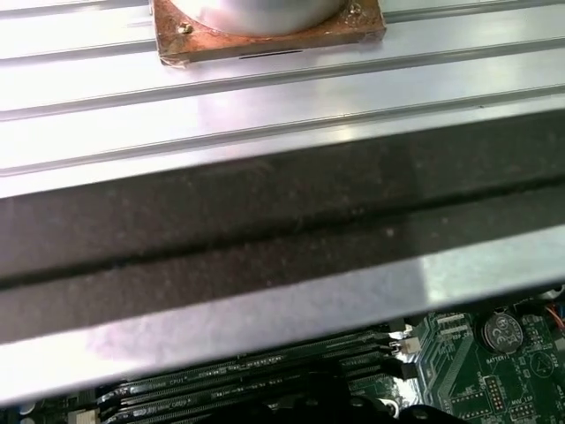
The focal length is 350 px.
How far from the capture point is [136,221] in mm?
32

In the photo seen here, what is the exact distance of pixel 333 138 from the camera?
23.1 cm

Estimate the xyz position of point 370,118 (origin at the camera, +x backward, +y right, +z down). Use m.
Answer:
(-0.237, 0.059, -0.066)

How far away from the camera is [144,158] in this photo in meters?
0.22

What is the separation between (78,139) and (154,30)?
9.3 centimetres

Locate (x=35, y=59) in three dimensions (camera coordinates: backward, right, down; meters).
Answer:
(-0.230, -0.165, -0.104)

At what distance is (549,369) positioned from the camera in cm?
17.8

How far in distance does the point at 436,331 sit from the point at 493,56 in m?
0.21

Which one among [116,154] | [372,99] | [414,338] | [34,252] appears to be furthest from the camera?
[372,99]

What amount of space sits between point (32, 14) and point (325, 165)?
30.3cm

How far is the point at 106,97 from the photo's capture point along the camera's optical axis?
22.6cm

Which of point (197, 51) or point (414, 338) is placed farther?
point (197, 51)

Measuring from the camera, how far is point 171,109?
0.23 meters

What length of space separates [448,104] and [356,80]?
0.07 meters

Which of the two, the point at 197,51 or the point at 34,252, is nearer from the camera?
the point at 34,252

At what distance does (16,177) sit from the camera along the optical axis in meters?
0.21

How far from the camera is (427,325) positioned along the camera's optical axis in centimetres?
17.9

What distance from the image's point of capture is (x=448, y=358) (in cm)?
17.6

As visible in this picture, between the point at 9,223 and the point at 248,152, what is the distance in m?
0.20

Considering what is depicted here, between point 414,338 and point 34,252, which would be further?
point 414,338

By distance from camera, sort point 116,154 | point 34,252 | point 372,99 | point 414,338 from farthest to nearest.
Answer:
point 372,99, point 116,154, point 414,338, point 34,252

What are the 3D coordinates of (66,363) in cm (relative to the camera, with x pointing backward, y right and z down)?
(-3.0, -1.9, 1.3)

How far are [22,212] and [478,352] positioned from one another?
0.670ft
